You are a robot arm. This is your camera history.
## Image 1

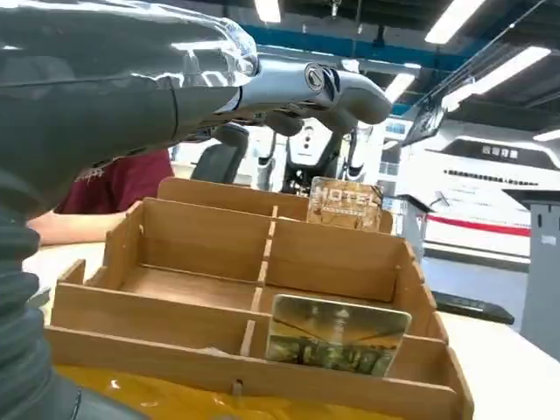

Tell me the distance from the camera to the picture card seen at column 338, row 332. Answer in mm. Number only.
129
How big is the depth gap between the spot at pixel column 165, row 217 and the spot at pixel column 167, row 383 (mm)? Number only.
106
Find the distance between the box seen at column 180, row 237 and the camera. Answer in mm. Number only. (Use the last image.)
243
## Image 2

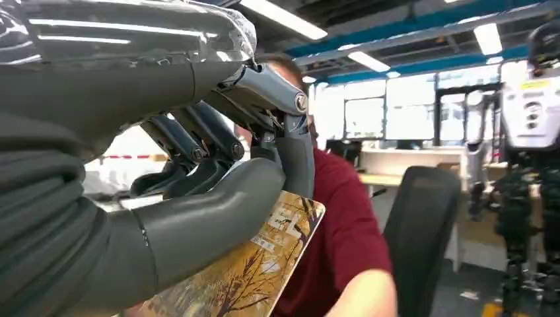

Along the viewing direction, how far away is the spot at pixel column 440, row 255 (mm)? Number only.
522
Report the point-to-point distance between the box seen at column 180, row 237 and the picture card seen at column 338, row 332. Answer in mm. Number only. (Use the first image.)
144
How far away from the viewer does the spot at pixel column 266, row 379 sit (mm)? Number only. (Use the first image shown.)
136
